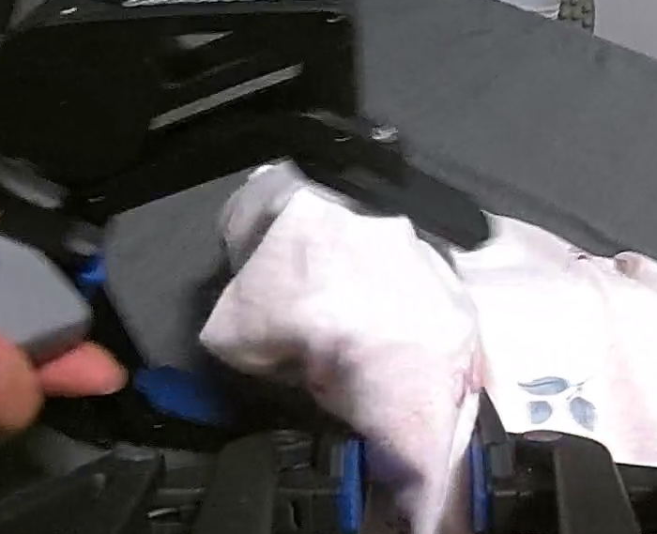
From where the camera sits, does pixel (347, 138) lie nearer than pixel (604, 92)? Yes
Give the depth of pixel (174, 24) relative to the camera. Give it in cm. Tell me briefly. Somewhere near 14.4 cm.
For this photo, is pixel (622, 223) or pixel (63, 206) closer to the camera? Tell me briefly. Looks like pixel (63, 206).
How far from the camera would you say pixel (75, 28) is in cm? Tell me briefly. About 13.9 cm.
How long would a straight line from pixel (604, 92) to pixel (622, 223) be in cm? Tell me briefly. Roughly 18.1 cm in a straight line.
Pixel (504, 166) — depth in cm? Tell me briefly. It's roughly 41.4 cm from the lens.
